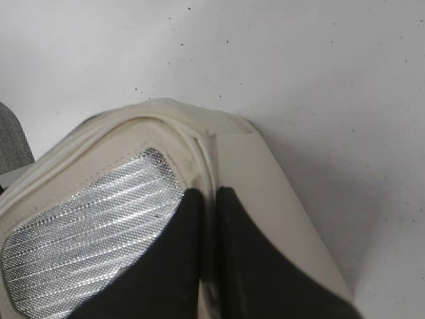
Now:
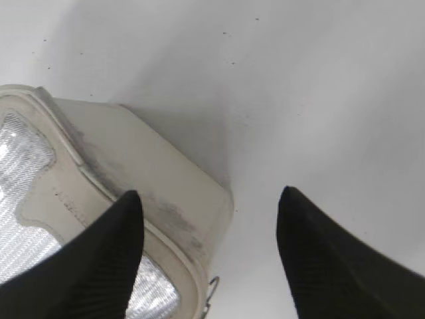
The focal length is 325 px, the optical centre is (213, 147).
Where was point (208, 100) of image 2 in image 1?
[367, 161]
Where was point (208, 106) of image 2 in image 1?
[365, 169]
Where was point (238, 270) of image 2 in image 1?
out of view
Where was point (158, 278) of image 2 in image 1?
out of view
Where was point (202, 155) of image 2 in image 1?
[328, 226]
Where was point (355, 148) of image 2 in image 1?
out of view
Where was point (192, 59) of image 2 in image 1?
[367, 100]
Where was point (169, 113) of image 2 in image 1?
[305, 157]
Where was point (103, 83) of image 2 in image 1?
[233, 88]
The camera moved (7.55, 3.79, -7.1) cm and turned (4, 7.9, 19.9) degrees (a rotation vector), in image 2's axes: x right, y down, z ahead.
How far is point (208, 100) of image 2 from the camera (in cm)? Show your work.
Same point in image 1: (367, 161)
Lens distortion: small
With the camera's turn undone = (367, 161) rotated by (-4, -7.9, -19.9) degrees = (316, 139)
Disparity in x = 316 − 208 = 108 px
Pixels from centre = 316 − 213 = 103 px
Depth = (focal length × move right − pixels from centre × move ahead) / disparity = (325 × 7.55 − 103 × (-7.1)) / 108 = (2453.75 − (-731.3)) / 108 = 3185.05 / 108 = 29.5 cm
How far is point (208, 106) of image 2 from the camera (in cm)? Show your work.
Same point in image 1: (365, 169)
Lens distortion: small
With the camera's turn undone = (365, 169) rotated by (-4, -7.9, -19.9) degrees = (317, 147)
Disparity in x = 317 − 208 = 109 px
Pixels from centre = 317 − 213 = 104 px
Depth = (focal length × move right − pixels from centre × move ahead) / disparity = (325 × 7.55 − 104 × (-7.1)) / 109 = (2453.75 − (-738.4)) / 109 = 3192.15 / 109 = 29.3 cm
